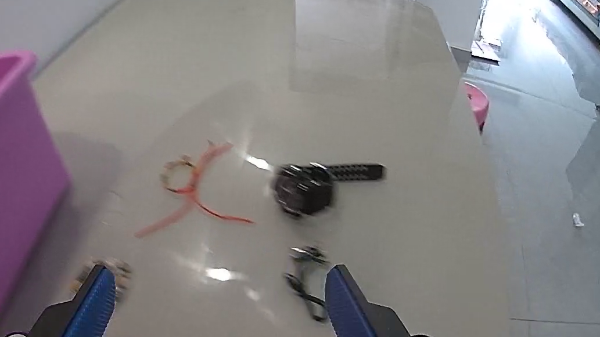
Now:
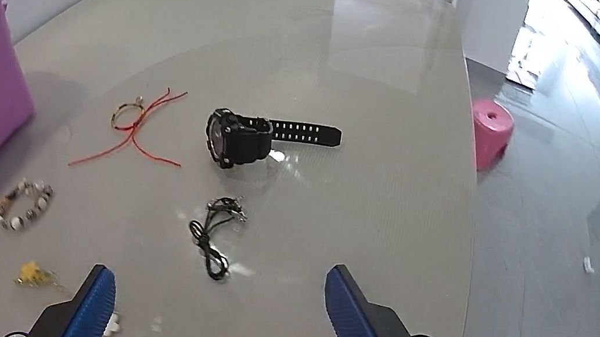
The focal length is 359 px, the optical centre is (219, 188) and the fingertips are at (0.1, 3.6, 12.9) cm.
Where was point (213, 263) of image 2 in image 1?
[316, 308]
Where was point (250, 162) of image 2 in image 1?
[319, 209]
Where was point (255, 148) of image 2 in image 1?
[325, 197]
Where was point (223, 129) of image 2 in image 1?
[296, 186]
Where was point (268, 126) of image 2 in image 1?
[326, 173]
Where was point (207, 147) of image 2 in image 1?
[274, 200]
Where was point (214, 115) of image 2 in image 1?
[283, 172]
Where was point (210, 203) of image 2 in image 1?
[294, 255]
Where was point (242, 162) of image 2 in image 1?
[312, 211]
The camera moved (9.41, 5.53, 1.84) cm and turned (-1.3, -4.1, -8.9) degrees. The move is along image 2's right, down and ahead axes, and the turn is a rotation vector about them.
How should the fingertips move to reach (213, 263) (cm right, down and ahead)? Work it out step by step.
In image 1: (316, 308)
Lens distortion: small
With the camera's turn undone = (316, 308) rotated by (1.3, 4.1, 8.9) degrees = (324, 317)
Parallax in x = 324 - 213 = 111 px
Pixels from centre = 324 - 219 = 105 px
Depth = (focal length * move right - pixels from centre * move ahead) / parallax = (359 * 9.41 - 105 * 1.84) / 111 = (3378.19 - 193.2) / 111 = 3184.99 / 111 = 28.7 cm
Right of the camera = (x - centre x) * depth / focal length = (213 - 219) * 28.7 / 359 = -0.5 cm
Down from the camera = (y - centre y) * depth / focal length = (263 - 188) * 28.7 / 359 = 6.0 cm
From the fingertips = (right, down, depth) - fingertips = (-0.5, 6.0, 28.7) - (0.1, 3.6, 12.9) = (-0.6, 2.4, 15.8) cm
If I closed now, would that point be between the fingertips? no
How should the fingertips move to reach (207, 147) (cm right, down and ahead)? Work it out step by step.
In image 1: (274, 200)
Lens distortion: small
With the camera's turn undone = (274, 200) rotated by (1.3, 4.1, 8.9) degrees = (299, 202)
Parallax in x = 299 - 207 = 92 px
Pixels from centre = 299 - 219 = 80 px
Depth = (focal length * move right - pixels from centre * move ahead) / parallax = (359 * 9.41 - 80 * 1.84) / 92 = (3378.19 - 147.2) / 92 = 3230.99 / 92 = 35.1 cm
Right of the camera = (x - centre x) * depth / focal length = (207 - 219) * 35.1 / 359 = -1.2 cm
Down from the camera = (y - centre y) * depth / focal length = (147 - 188) * 35.1 / 359 = -4.0 cm
From the fingertips = (right, down, depth) - fingertips = (-1.2, -4.0, 35.1) - (0.1, 3.6, 12.9) = (-1.3, -7.6, 22.2) cm
If I closed now, would that point be between the fingertips? no
